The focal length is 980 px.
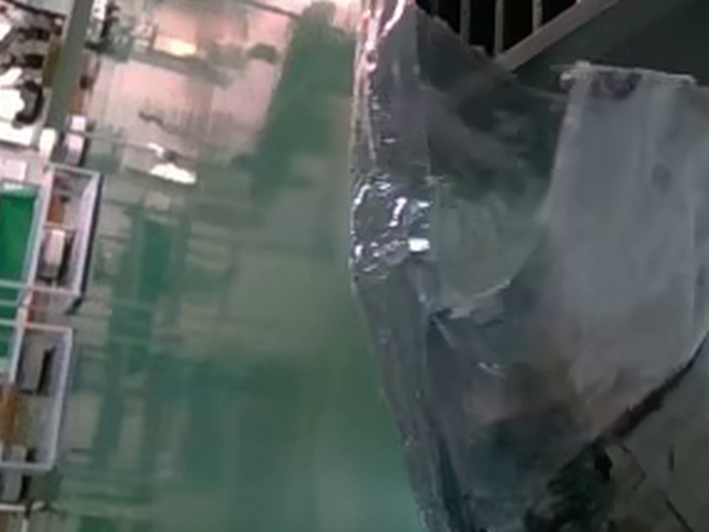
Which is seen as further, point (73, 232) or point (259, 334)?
point (73, 232)

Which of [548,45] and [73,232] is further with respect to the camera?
[73,232]

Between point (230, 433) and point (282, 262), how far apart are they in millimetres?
687

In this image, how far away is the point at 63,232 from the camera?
21.485 ft

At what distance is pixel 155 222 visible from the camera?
5.359 m

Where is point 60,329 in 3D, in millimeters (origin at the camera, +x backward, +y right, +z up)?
(-6364, -1849, -394)

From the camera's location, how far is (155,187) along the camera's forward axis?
5489 millimetres

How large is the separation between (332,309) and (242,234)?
1027 millimetres

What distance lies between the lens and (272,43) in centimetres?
401.9

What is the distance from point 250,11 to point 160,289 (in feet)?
4.923

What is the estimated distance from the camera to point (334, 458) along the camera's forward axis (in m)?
2.882

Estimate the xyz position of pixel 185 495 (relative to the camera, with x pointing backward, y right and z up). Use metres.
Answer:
(-4.041, -0.672, -0.919)

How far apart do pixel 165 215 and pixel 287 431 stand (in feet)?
7.440

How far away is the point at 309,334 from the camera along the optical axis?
126.01 inches

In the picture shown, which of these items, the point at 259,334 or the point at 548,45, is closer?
the point at 548,45

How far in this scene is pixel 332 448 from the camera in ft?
9.537

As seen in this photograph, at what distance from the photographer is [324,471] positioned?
9.623 feet
